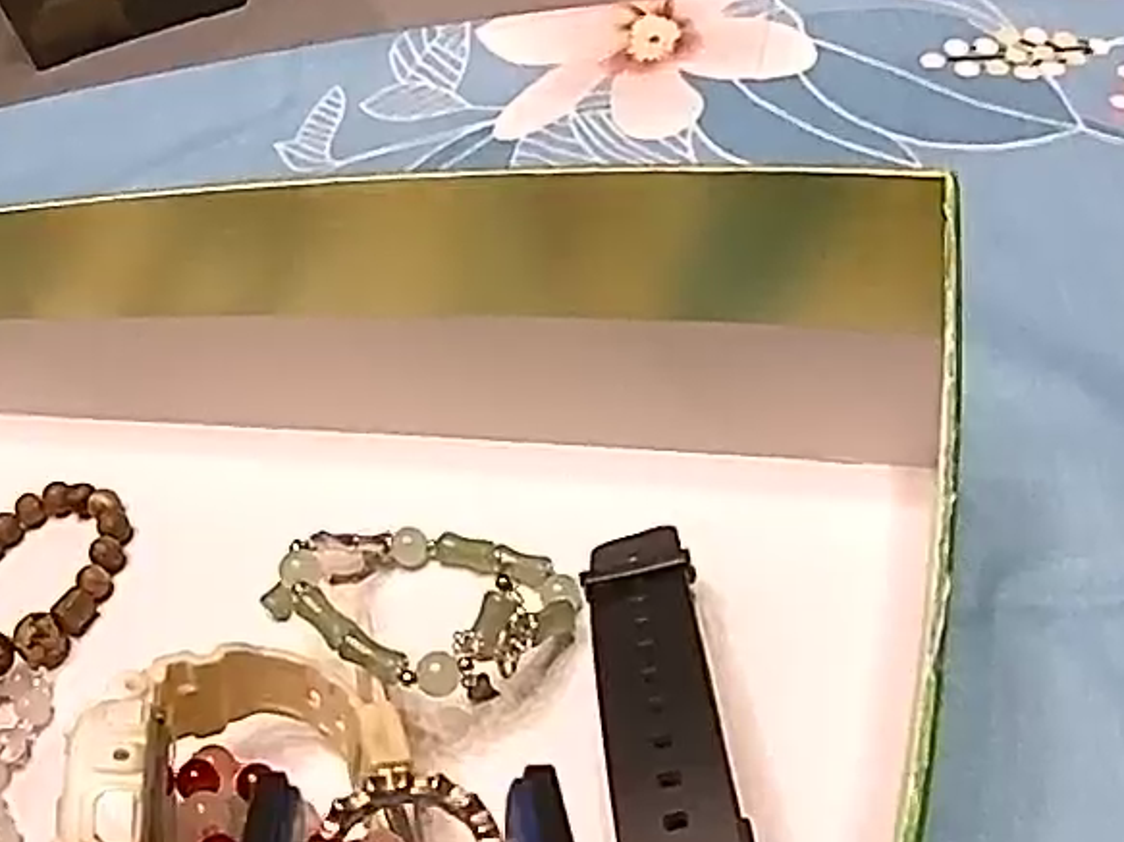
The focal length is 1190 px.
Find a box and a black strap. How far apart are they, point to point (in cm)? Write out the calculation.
Box: pixel (533, 359), depth ≈ 23.9 cm
Black strap: pixel (683, 837), depth ≈ 16.1 cm
Offset across the image ≈ 7.8 cm
Depth offset = 23.9 - 16.1 = 7.8 cm
Total distance = √(offset across the image² + depth offset²) = √(7.8² + 7.8²) = 11.0 cm
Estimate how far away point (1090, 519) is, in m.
0.208
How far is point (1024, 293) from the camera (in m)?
0.251
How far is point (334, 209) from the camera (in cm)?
22.6
